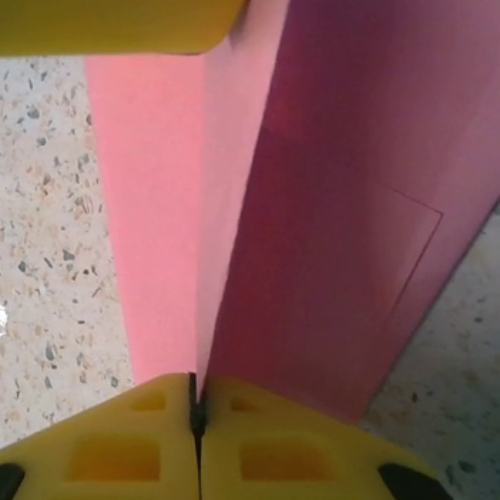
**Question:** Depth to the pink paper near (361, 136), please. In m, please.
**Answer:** about 0.092 m

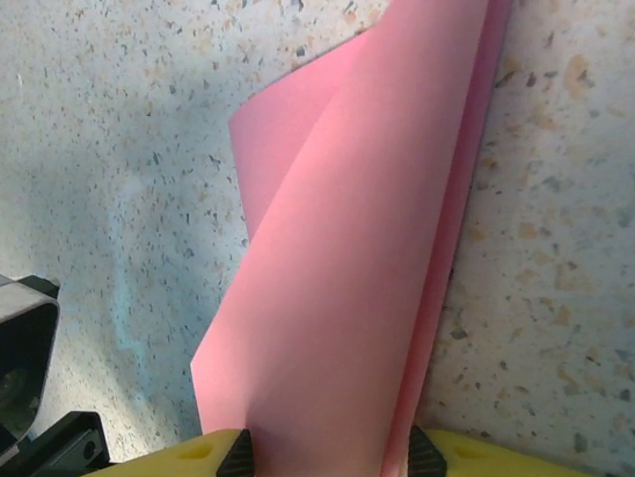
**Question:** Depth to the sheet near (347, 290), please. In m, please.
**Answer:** about 0.073 m

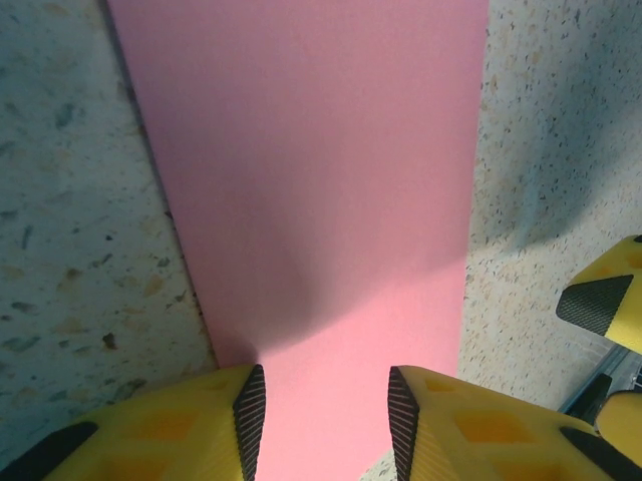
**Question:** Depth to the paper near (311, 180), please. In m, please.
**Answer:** about 0.087 m

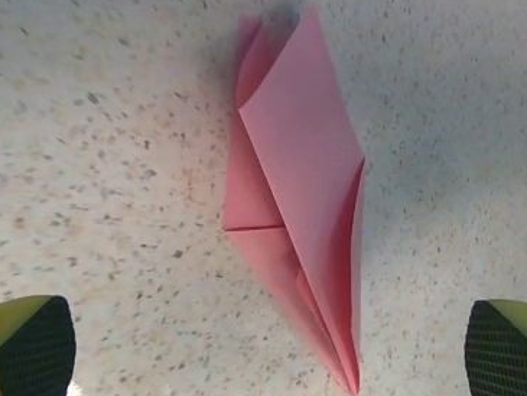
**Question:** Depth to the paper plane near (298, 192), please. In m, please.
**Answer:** about 0.281 m

